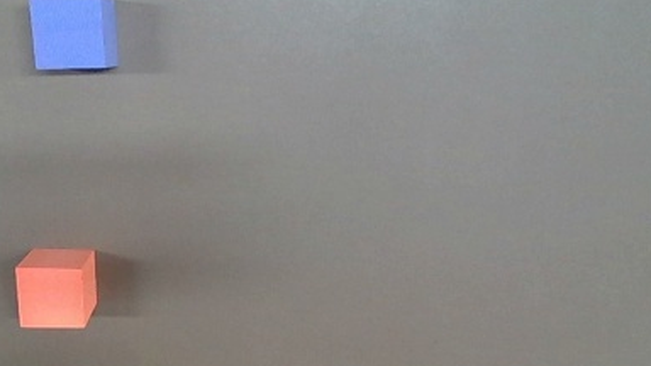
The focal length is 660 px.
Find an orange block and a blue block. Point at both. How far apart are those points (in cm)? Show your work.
Orange block: at (55, 278), depth ≈ 61.3 cm
Blue block: at (73, 26), depth ≈ 54.9 cm
Gap in the image plane ≈ 21.9 cm
Depth gap = 61.3 - 54.9 = 6.4 cm
Distance = √(gap in the image plane² + depth gap²) = √(21.9² + 6.4²) = 22.8 cm
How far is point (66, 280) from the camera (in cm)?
61.3
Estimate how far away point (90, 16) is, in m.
0.547
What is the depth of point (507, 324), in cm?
69.7
